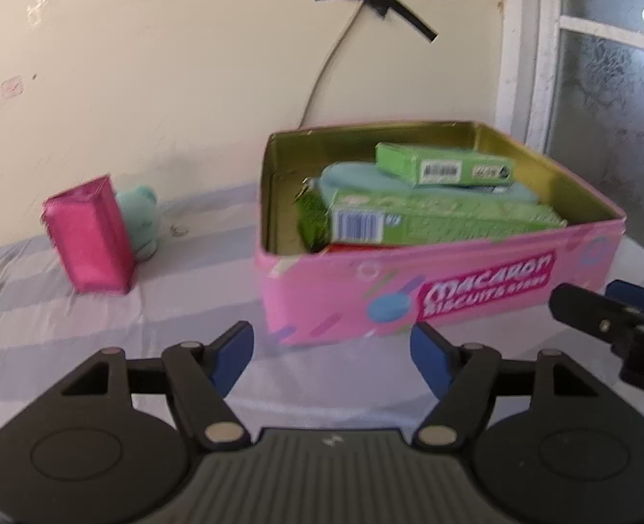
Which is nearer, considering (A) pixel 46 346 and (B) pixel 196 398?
(B) pixel 196 398

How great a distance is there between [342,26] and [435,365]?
42.8 cm

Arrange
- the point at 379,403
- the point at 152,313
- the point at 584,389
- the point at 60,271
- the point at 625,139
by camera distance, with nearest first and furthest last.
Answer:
the point at 584,389 → the point at 379,403 → the point at 152,313 → the point at 60,271 → the point at 625,139

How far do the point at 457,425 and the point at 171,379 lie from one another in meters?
0.07

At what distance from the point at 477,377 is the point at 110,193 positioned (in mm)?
292

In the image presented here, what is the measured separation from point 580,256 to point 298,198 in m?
0.26

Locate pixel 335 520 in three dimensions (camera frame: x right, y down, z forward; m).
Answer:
(0.002, 0.037, 0.043)

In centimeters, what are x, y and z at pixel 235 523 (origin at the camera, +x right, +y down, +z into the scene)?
(-1.3, 3.8, 4.1)

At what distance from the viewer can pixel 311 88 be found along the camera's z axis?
0.42m

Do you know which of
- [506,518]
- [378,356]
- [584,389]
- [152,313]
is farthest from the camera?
[152,313]

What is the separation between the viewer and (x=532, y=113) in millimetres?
498

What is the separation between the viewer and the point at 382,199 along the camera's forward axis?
27.6 cm

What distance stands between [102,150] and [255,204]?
0.21 metres

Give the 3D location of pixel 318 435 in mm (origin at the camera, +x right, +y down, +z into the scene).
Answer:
(-1, 32, 62)

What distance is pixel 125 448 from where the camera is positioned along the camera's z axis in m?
0.05

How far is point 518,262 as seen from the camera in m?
0.21

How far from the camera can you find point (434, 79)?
465 mm

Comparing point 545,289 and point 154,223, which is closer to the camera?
point 545,289

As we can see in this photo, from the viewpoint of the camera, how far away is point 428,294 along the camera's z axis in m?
0.21

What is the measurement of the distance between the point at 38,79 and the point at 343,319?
43.2cm

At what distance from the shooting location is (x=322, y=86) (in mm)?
425

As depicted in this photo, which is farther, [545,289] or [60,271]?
[60,271]

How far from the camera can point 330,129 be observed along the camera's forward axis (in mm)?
432
